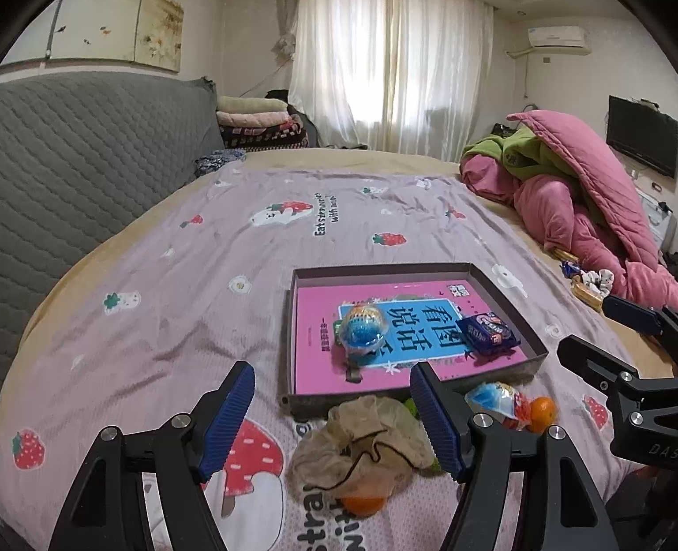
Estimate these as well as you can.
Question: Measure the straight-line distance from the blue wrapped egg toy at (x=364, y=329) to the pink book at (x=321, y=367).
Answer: 0.063 metres

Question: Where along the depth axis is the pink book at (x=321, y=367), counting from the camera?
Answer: 0.283 metres

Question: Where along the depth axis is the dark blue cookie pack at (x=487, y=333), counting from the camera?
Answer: 0.284 metres

